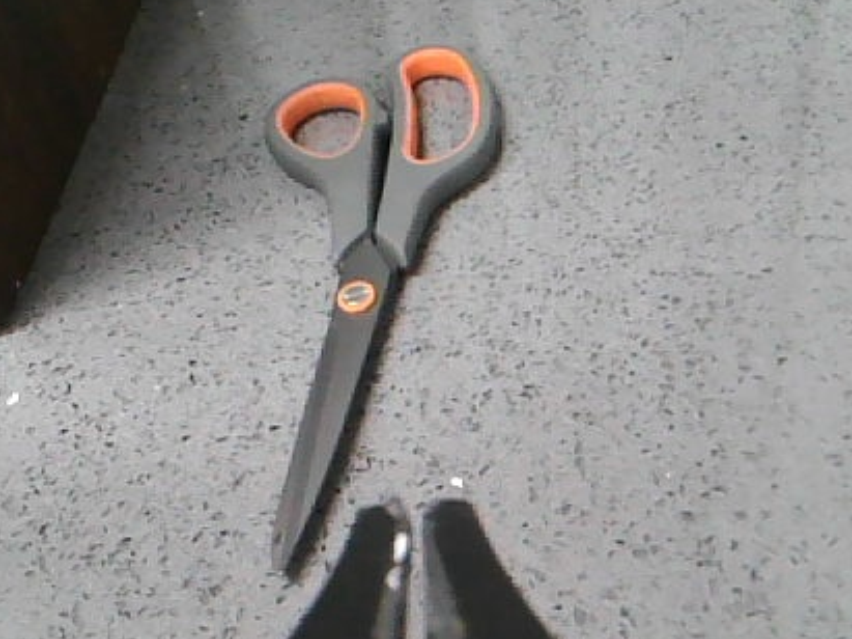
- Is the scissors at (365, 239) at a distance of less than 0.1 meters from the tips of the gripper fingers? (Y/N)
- N
